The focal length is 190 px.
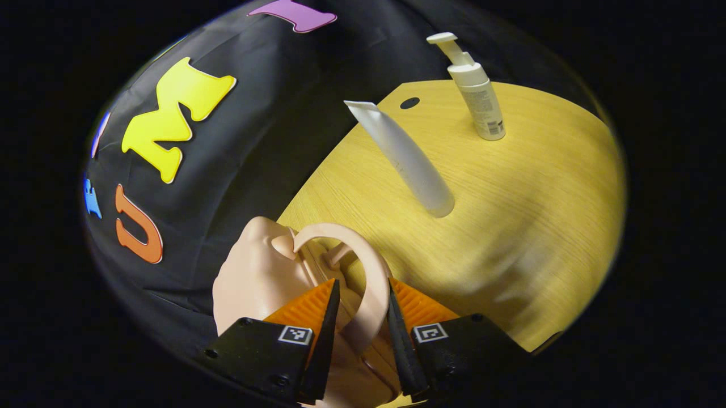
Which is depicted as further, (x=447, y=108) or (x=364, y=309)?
(x=447, y=108)

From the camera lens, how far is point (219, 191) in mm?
357

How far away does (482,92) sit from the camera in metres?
0.122

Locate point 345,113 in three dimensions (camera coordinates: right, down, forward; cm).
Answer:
(-4.3, -28.3, 41.9)

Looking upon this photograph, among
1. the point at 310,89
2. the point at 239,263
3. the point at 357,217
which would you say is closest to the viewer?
the point at 239,263

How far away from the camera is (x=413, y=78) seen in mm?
411

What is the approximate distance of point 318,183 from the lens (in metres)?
0.414

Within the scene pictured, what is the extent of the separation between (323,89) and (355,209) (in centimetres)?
35.1

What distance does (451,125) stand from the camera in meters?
0.241

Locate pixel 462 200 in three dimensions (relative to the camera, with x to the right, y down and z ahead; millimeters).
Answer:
(112, -9, 180)

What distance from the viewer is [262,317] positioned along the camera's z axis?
95 mm

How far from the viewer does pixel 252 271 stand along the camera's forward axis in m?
0.129

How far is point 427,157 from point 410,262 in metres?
0.168

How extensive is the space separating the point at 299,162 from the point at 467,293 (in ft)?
1.506

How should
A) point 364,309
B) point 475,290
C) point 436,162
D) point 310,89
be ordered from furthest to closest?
1. point 310,89
2. point 436,162
3. point 475,290
4. point 364,309

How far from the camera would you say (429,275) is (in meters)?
0.164

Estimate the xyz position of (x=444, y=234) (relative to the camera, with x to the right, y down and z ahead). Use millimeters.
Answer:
(88, 32, 177)

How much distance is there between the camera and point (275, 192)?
1.460 feet

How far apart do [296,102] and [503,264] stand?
49.5 cm

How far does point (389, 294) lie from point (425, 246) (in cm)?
9.4

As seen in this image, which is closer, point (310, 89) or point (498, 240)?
point (498, 240)

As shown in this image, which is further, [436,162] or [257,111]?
[257,111]

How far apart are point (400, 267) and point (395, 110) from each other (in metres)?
0.381
